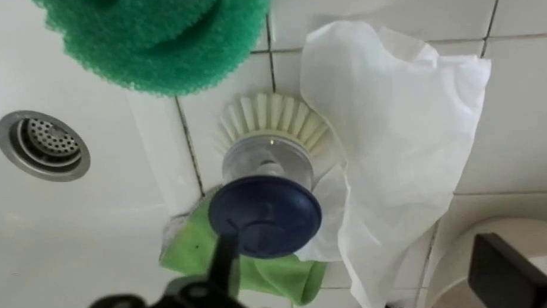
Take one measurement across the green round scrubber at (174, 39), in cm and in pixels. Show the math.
Actual span: about 8.3 cm
Opposite edges: (63, 39), (256, 39)
Apparent span = 256 - 63 = 193 px
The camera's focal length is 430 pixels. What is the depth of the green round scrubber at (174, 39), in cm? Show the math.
Depth = focal length * actual span / apparent span = 430 * 8.3 / 193 = 18.5 cm
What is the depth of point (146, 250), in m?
0.675
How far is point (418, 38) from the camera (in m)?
0.224
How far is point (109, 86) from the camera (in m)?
0.471
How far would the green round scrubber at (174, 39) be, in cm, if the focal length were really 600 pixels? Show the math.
Depth = focal length * actual span / apparent span = 600 * 8.3 / 193 = 25.8 cm
